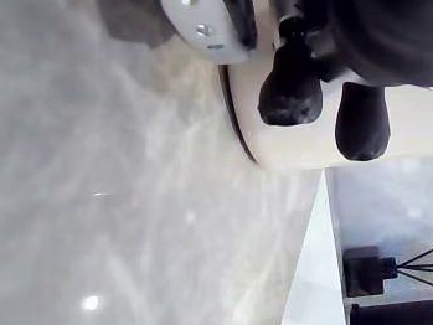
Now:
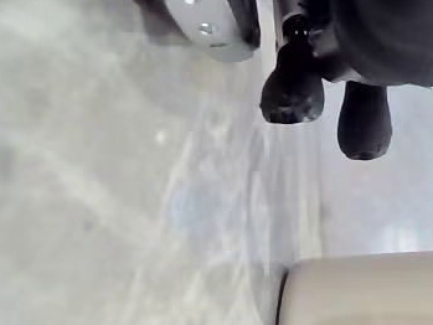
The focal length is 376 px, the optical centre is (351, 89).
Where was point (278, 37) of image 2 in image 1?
on the gripper
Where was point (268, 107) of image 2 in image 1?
on the gripper
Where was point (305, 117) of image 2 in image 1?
on the gripper
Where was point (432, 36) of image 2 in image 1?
on the gripper
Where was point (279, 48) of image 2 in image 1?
on the gripper
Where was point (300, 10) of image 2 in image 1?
on the gripper
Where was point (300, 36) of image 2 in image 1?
on the gripper
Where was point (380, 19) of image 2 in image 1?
on the gripper
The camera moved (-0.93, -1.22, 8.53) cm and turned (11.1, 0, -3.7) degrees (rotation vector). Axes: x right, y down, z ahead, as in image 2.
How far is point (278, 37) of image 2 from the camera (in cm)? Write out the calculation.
Same point in image 1: it moves with the camera, so can't triangulate
Depth by eye ~ 10.6 cm
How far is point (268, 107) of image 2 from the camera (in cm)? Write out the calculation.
Same point in image 1: it moves with the camera, so can't triangulate
Depth by eye ~ 9.7 cm
